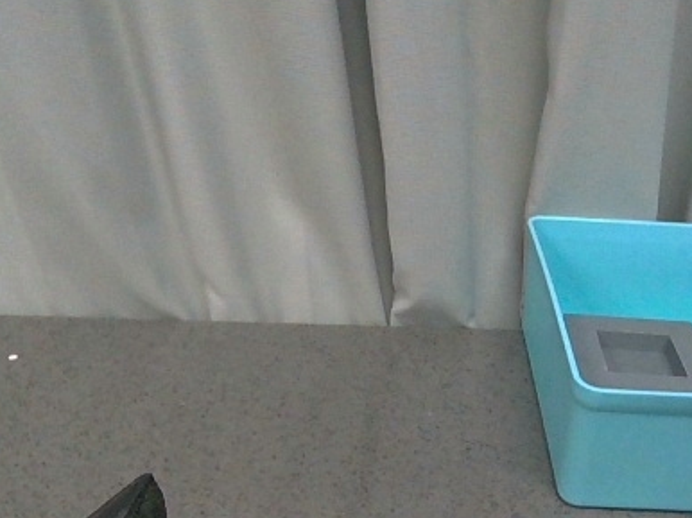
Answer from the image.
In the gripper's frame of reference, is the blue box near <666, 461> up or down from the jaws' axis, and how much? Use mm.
Down 201 millimeters.
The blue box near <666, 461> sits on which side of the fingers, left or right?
Right.
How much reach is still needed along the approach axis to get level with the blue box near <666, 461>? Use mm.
263 millimeters.
